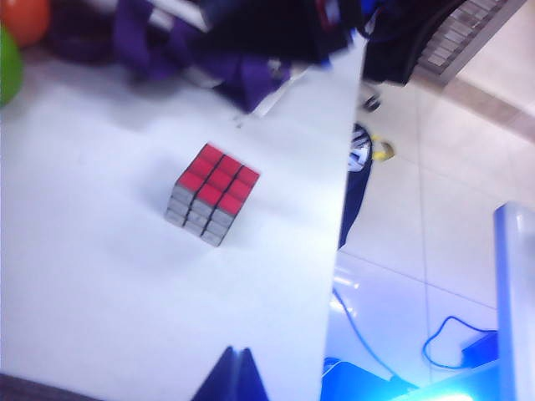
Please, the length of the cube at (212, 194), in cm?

~8.0 centimeters

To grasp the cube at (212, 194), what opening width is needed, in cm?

~5.6 centimeters

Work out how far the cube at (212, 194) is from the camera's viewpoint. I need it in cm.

~31.9 centimeters

